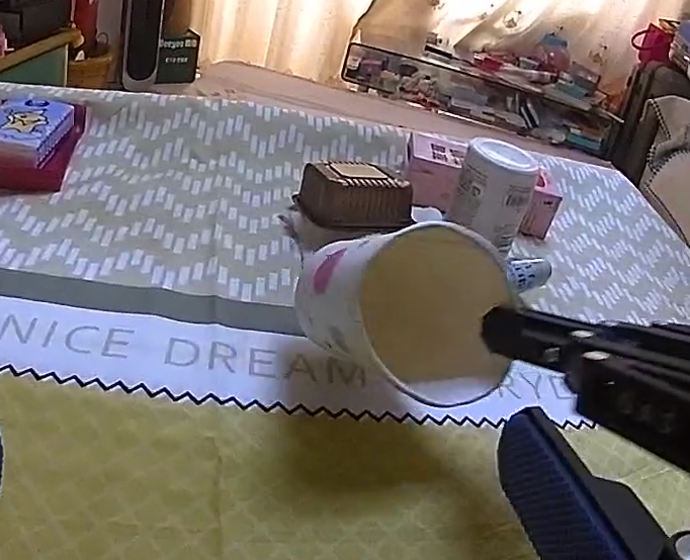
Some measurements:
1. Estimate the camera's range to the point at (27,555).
approximately 17 centimeters
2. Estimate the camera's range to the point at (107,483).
approximately 21 centimeters
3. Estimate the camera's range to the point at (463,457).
approximately 27 centimeters
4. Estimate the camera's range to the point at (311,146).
approximately 47 centimeters
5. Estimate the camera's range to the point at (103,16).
approximately 218 centimeters
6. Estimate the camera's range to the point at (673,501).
approximately 27 centimeters
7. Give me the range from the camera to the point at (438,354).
approximately 25 centimeters
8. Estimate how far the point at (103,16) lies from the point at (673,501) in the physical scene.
approximately 249 centimeters
